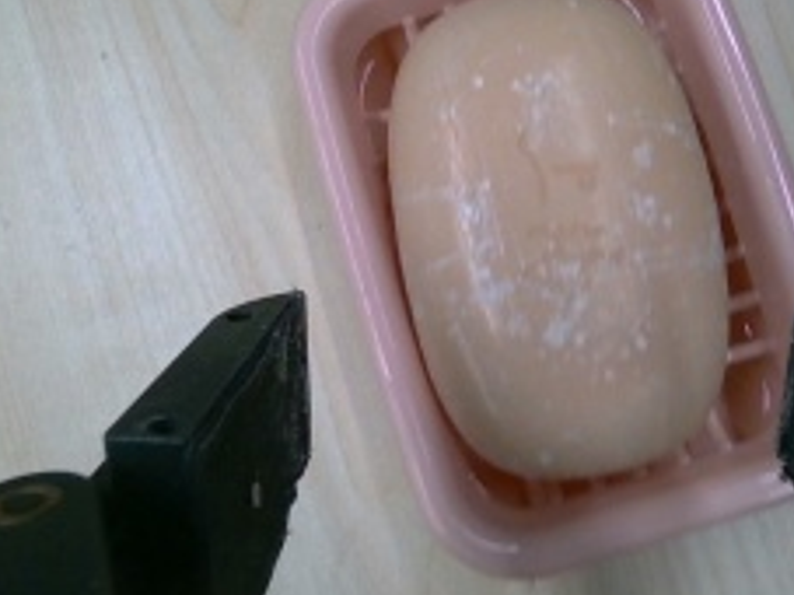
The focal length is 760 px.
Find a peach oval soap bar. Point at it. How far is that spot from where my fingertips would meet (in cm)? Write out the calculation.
Where the fingertips would meet: at (530, 345), depth ≈ 11.2 cm
Peach oval soap bar: at (547, 225), depth ≈ 12.7 cm
Ahead = object depth - fingertip depth = 12.7 - 11.2 = 1.5 cm
Right of the fingertips ≈ 0.4 cm
Down from the fingertips ≈ -1.9 cm
Distance = sqrt(ahead^2 + right^2 + down^2) = sqrt(1.5^2 + 0.4^2 + (-1.9)^2) = 2.5 cm
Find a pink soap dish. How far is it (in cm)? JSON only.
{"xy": [334, 61], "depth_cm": 14.2}
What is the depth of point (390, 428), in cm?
16.9
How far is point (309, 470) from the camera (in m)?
0.17
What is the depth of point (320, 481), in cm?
16.8
